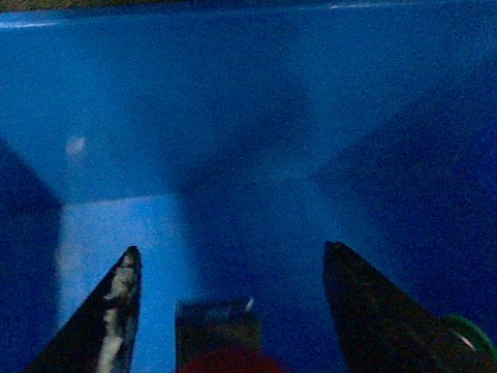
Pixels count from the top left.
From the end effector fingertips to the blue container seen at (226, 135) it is 9 inches.
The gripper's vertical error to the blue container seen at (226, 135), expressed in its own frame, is 3 inches down.
